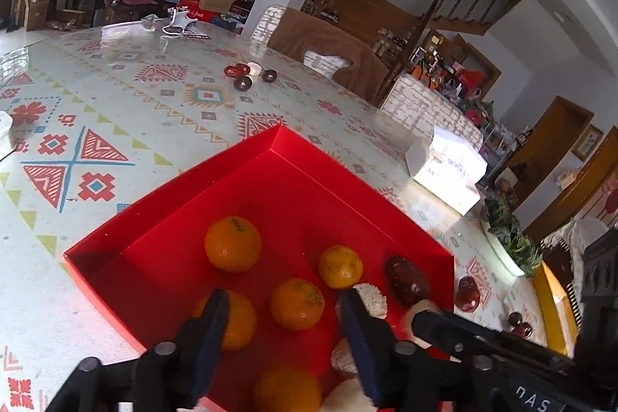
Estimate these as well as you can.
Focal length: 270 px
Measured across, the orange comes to three centimetres.
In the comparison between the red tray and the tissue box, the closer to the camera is the red tray.
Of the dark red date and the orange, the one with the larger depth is the dark red date.
